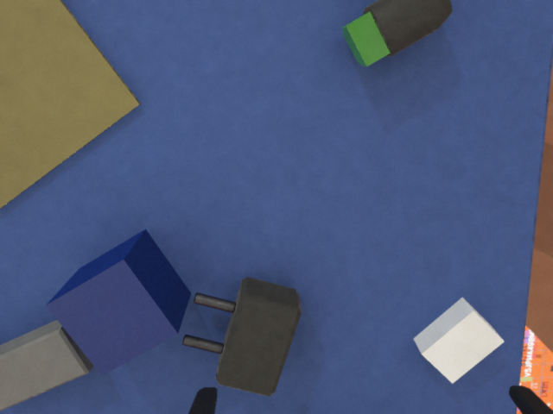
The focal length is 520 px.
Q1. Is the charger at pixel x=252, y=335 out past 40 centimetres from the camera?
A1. No

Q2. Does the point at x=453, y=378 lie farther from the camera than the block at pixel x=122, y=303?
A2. Yes

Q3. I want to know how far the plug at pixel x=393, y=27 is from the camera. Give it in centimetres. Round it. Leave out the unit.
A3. 17

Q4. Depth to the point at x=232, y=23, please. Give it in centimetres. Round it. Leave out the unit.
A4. 18

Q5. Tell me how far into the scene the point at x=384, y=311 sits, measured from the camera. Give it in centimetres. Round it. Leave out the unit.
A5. 22

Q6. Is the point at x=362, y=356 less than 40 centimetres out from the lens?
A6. Yes

